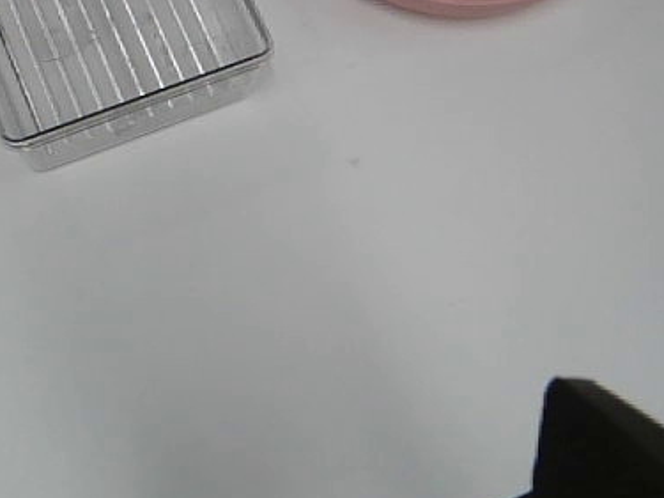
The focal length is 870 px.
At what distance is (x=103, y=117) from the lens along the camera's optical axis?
1.265 ft

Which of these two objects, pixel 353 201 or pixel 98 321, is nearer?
pixel 98 321

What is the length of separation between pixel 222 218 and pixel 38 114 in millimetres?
109

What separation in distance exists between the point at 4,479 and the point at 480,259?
24.6 centimetres

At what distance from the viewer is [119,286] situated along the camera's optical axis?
41.3 cm

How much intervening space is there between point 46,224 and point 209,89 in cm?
10.4

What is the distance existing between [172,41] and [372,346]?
18.9cm

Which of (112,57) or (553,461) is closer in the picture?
(553,461)

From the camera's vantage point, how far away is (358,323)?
42.4 cm

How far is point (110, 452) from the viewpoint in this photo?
39.1 cm

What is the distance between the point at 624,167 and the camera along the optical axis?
1.530 feet

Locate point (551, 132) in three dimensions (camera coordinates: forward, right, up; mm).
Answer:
(467, 113, 61)

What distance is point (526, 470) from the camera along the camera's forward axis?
415 mm

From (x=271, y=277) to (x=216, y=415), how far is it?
0.232 ft

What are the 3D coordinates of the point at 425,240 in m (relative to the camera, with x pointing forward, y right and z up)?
(0.441, 0.046, 0.005)

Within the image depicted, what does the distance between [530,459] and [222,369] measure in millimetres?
146

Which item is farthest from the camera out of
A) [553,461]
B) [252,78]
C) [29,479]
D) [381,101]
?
[381,101]

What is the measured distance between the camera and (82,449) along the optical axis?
38.9cm

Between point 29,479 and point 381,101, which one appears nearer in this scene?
point 29,479

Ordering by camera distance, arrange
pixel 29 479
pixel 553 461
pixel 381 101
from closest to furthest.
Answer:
pixel 553 461
pixel 29 479
pixel 381 101

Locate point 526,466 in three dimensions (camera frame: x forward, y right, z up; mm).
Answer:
(415, 87, -99)

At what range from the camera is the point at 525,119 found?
46.7 centimetres

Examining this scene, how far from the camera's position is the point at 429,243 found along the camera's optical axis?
44.0 centimetres
